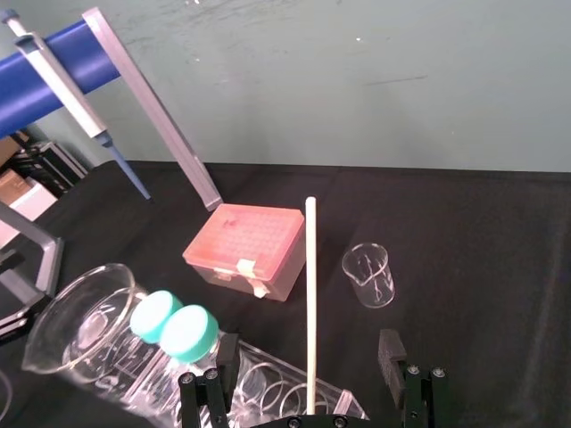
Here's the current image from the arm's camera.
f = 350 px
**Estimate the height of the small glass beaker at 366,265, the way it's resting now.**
approximately 2.0in

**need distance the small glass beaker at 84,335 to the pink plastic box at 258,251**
approximately 6.5in

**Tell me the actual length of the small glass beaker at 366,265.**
approximately 2.4in

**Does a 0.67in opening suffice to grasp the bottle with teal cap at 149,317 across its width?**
nope

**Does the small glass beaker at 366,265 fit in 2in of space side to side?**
yep

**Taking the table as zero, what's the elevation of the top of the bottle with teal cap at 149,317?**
approximately 4.9in

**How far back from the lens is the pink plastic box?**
approximately 13.7in

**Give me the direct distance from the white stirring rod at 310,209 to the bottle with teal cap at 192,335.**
approximately 4.2in

